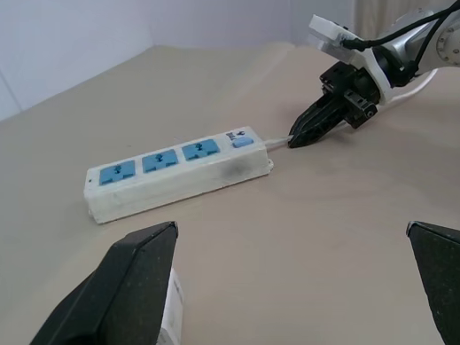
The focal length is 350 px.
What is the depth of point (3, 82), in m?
0.561
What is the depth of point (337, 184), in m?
0.321
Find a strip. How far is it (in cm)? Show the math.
Location: (177, 168)
Edges: (85, 199), (265, 147)
Size in pixels = sqrt((265 - 85)^2 + (199 - 147)^2) = 187 px
Real size ≈ 17.0 cm
Distance from the camera = focal length * real size / size in pixels = 350 * 17.0 / 187 = 31.8 cm
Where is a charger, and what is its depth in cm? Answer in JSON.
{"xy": [168, 324], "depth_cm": 20.3}
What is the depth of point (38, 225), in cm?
32.9
